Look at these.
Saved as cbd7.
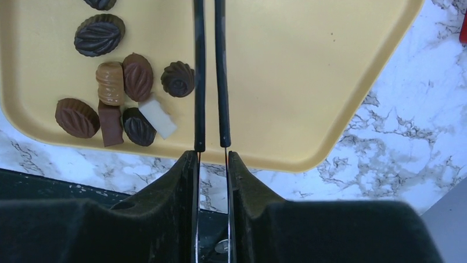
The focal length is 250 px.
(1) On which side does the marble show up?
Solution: right
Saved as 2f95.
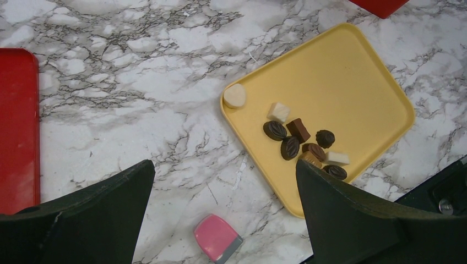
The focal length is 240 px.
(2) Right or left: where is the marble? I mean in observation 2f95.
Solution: left
